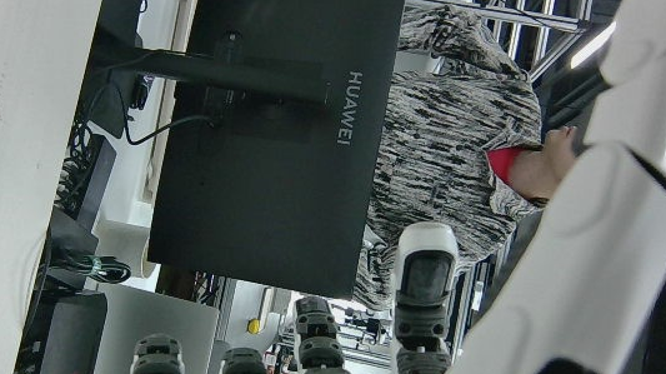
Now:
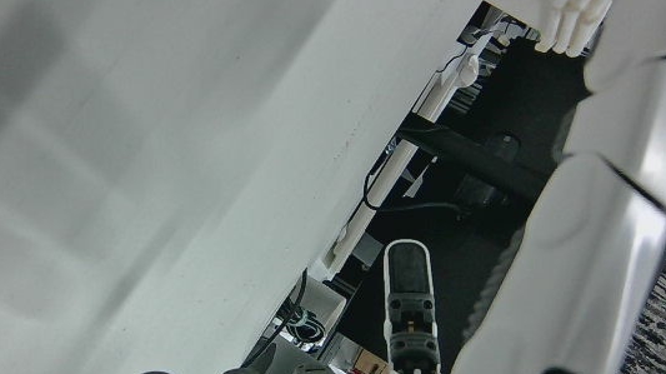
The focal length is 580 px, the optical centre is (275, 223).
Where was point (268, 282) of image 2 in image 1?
out of view
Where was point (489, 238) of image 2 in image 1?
[242, 132]
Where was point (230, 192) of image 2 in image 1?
out of view
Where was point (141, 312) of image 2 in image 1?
out of view
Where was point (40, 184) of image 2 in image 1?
out of view
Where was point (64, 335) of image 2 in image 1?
out of view
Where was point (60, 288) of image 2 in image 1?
out of view
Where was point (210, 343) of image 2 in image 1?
out of view
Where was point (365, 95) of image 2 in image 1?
out of view
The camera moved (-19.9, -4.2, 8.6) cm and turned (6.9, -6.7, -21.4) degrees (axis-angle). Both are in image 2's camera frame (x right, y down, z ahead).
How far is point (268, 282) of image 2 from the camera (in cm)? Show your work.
In image 1: out of view, so can't triangulate
Estimated depth ≈ 47.0 cm
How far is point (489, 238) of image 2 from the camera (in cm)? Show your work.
In image 1: (242, 132)
Lens distortion: small
With the camera's turn undone = (242, 132) rotated by (-6.9, 6.7, 21.4) degrees = (331, 208)
Parallax in x = 331 - 489 = -158 px
Pixels from centre = 331 - 275 = 56 px
Depth = (focal length * move right - pixels from centre * move ahead) / parallax = (580 * (-19.9) - 56 * 8.6) / (-158) = (-11542 - 481.6) / (-158) = -12023.6 / (-158) = 76.1 cm
